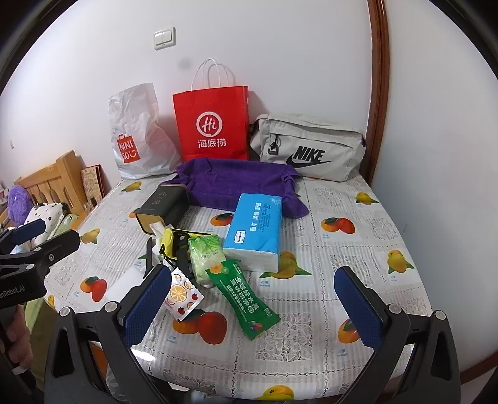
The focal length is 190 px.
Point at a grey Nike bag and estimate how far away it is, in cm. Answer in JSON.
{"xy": [324, 149], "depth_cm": 52.6}
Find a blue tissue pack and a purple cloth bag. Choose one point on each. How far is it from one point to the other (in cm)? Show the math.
Blue tissue pack: pixel (253, 237), depth ≈ 30.6 cm
Purple cloth bag: pixel (215, 183), depth ≈ 55.3 cm
Difference in the image plane ≈ 16.8 cm
Depth difference = 55.3 - 30.6 = 24.7 cm
Distance = √(difference in the image plane² + depth difference²) = √(16.8² + 24.7²) = 29.9 cm
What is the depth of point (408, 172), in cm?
46.6
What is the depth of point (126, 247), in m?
0.361
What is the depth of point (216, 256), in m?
0.289
